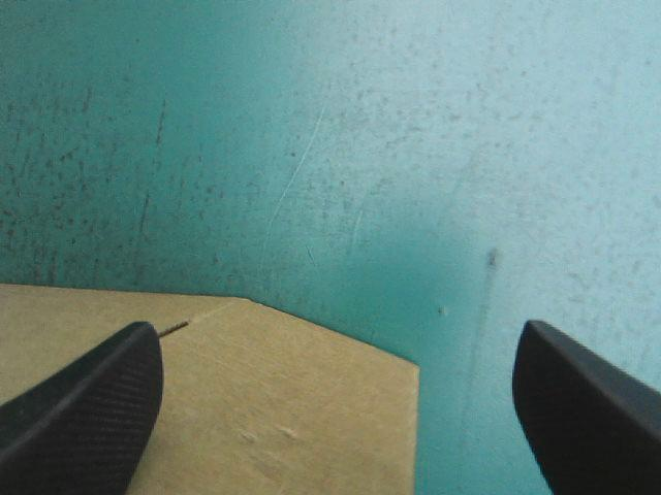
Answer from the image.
<question>Let me know the depth of the surface at <99, 160>.</question>
<answer>30.0 cm</answer>
<question>50 cm: is the surface at <475, 476> farther than that from the camera? Write 1 for yes and 0 for no.</question>
<answer>0</answer>
<question>Does the surface at <543, 138> sit beyond the 20 cm mark from the camera? Write 1 for yes and 0 for no.</question>
<answer>1</answer>
<question>In three-dimensional space, how far apart are the surface at <543, 138> and the surface at <435, 200>?</question>
<answer>6.2 cm</answer>
<question>The surface at <435, 200> — depth?</question>
<answer>26.9 cm</answer>
